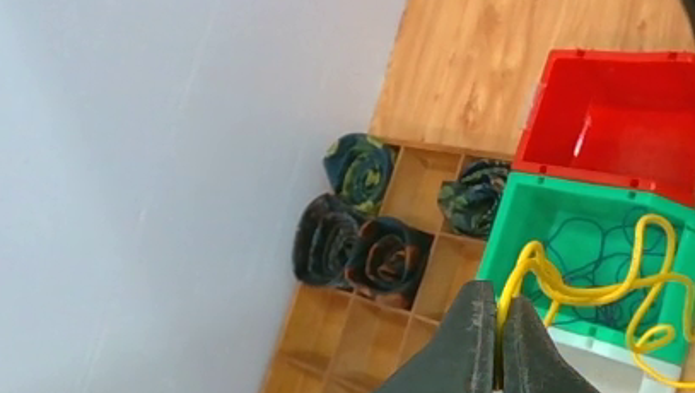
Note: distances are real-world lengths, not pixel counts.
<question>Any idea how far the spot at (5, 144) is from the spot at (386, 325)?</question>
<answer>15.0 inches</answer>
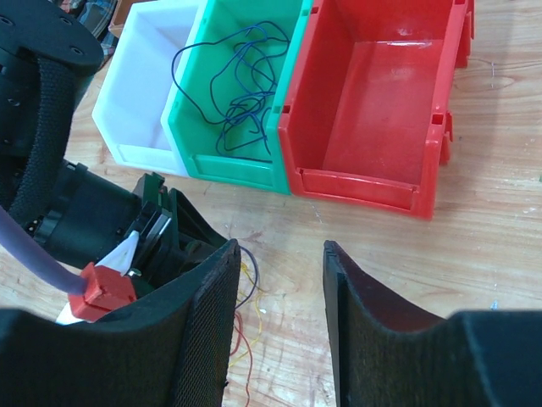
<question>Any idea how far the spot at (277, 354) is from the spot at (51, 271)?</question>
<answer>8.7 inches</answer>
